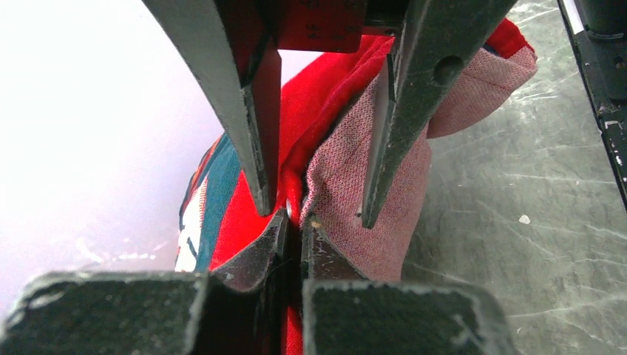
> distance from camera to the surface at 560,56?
0.365 m.
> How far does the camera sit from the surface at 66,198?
0.597 m.
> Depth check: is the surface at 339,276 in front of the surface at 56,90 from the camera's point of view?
Yes.
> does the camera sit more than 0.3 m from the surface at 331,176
No.
